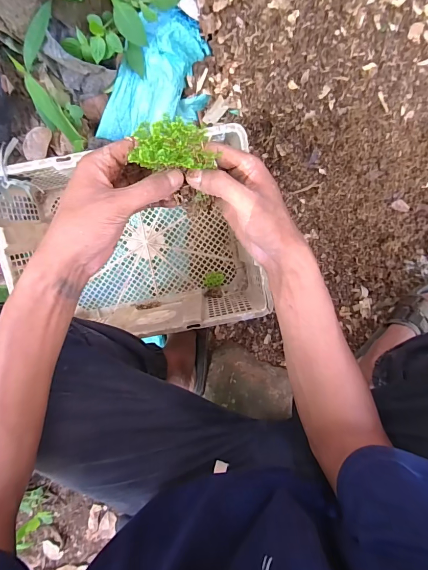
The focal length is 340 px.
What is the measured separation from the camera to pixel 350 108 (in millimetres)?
607

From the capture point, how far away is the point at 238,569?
10.73 inches

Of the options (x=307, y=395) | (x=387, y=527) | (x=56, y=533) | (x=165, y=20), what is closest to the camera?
(x=387, y=527)

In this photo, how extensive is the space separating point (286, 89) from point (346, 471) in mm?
618

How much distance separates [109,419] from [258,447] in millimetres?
212

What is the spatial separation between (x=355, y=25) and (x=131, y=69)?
1.352 feet

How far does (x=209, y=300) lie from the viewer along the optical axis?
0.773 m

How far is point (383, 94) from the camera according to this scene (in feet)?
1.919

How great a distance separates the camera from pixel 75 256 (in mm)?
286

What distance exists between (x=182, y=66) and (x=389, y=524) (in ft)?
2.545

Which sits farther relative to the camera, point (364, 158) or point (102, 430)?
point (364, 158)

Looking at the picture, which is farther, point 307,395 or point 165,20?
point 165,20

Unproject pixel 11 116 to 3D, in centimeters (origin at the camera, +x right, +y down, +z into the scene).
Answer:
(-42.5, -35.4, 70.5)

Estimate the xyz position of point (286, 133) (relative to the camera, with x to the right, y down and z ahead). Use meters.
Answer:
(0.145, -0.301, 0.668)

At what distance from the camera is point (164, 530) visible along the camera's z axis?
335 mm

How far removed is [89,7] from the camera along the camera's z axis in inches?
25.62

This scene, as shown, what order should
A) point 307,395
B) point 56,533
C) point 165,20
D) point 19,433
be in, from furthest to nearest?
point 56,533, point 165,20, point 307,395, point 19,433

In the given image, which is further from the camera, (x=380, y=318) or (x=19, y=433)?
(x=380, y=318)

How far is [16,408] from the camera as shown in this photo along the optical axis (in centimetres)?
29.9

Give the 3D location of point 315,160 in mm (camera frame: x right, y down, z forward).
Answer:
(201, -247, 664)

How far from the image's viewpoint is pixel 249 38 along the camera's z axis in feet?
2.107

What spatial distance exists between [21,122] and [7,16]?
0.195 meters

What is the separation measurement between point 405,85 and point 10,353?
713 mm
